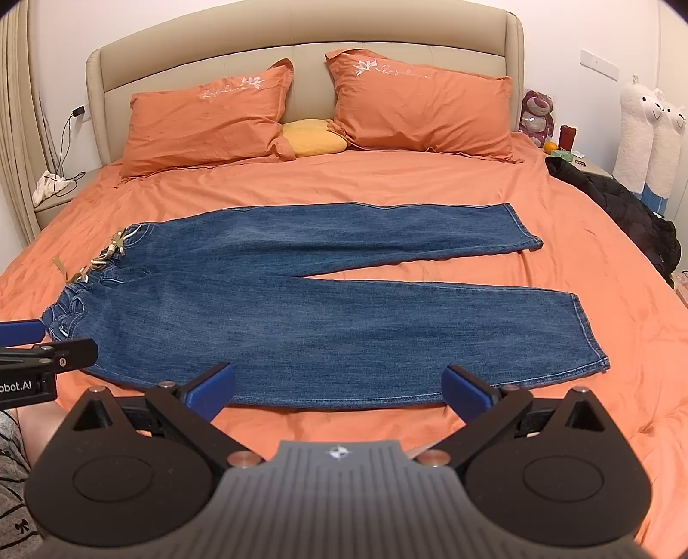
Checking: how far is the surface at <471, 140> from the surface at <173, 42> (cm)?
132.8 centimeters.
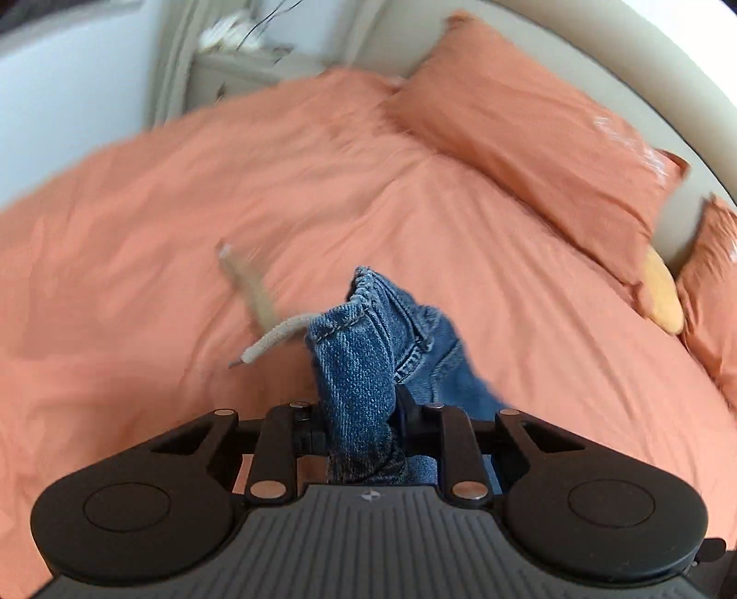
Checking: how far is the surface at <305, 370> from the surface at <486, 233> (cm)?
34.4 centimeters.
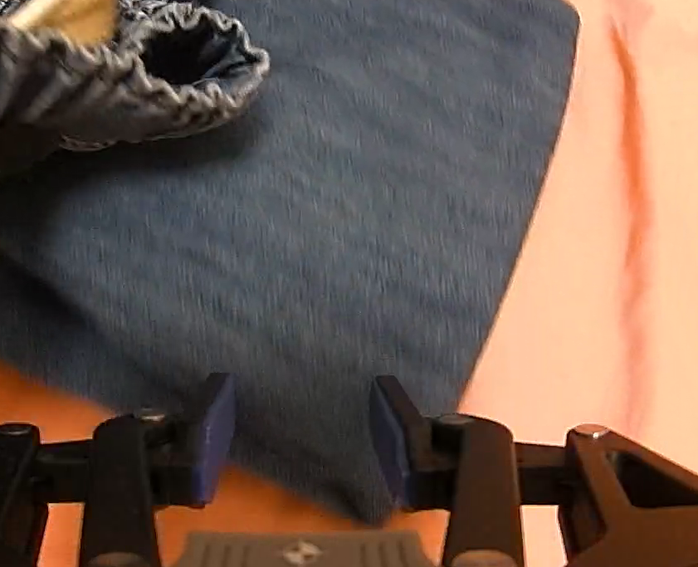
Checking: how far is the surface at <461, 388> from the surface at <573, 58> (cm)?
14.8 centimeters.
